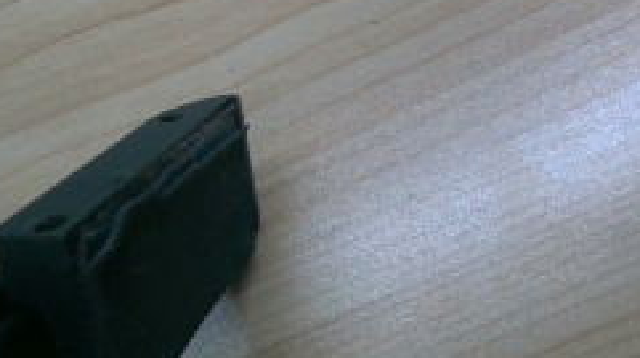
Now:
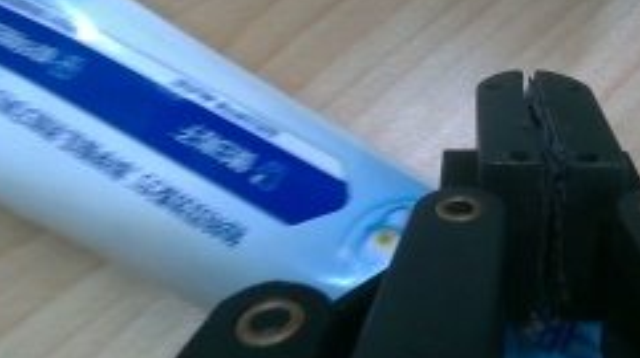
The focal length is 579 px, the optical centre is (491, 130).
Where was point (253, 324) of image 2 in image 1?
on the gripper
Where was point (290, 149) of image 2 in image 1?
out of view
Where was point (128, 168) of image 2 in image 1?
out of view
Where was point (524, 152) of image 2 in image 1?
on the gripper
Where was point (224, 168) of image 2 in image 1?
out of view
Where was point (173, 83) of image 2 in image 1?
out of view
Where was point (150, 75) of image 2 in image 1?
out of view
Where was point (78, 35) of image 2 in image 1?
out of view
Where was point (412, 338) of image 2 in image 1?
on the gripper
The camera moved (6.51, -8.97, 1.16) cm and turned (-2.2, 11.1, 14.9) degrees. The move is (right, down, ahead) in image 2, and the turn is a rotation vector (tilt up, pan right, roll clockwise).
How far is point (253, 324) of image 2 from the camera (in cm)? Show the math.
Same point in image 1: it moves with the camera, so can't triangulate
Estimated depth ≈ 6.0 cm
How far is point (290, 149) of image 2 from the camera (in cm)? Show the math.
Same point in image 1: out of view, so can't triangulate
Estimated depth ≈ 10.2 cm
